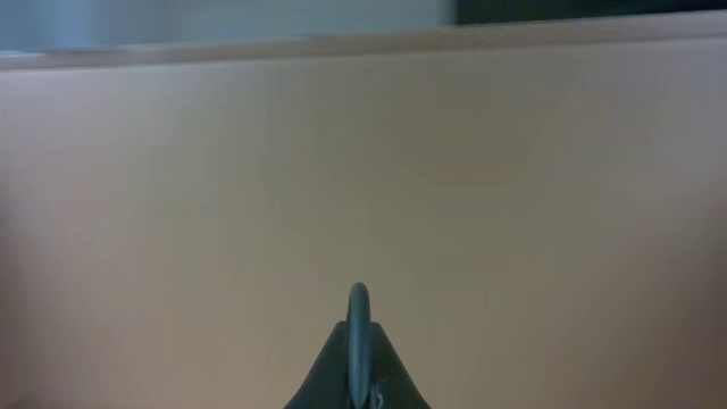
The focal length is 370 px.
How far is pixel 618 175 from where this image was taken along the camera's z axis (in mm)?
536

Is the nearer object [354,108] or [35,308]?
[354,108]

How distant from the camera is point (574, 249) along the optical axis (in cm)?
56.5

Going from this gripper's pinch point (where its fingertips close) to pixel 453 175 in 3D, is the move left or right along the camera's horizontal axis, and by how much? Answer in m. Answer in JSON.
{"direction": "right", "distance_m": 0.152}

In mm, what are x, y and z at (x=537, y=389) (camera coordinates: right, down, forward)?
(298, 310, 611)

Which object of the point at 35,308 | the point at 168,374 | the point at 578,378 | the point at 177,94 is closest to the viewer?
the point at 578,378

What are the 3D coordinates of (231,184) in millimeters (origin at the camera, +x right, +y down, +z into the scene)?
(-241, -36, 690)

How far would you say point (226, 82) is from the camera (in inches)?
25.97

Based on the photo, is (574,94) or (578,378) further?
(578,378)

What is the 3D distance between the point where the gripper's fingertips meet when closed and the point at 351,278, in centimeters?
57.7

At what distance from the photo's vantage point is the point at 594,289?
566 millimetres

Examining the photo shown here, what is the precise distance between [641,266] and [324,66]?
585 millimetres

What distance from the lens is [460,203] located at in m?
0.60

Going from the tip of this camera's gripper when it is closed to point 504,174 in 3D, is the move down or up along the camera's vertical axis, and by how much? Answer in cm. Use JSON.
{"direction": "up", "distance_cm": 8.1}

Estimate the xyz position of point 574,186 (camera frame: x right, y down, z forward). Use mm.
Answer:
(325, -26, 554)

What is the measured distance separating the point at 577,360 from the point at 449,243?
277mm

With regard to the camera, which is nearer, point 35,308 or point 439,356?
point 439,356

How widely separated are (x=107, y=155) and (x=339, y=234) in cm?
50.9

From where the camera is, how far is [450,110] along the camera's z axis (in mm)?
582

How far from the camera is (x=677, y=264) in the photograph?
20.98 inches

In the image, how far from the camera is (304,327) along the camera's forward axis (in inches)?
27.59

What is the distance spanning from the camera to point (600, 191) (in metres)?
0.55

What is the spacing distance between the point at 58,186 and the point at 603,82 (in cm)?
104.6

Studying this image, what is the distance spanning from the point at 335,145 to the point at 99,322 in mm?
685

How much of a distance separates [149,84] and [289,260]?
0.43m

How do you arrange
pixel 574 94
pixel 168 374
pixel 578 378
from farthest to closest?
pixel 168 374, pixel 578 378, pixel 574 94

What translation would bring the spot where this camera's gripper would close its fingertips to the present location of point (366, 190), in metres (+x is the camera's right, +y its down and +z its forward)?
(0.012, -0.058, 0.538)
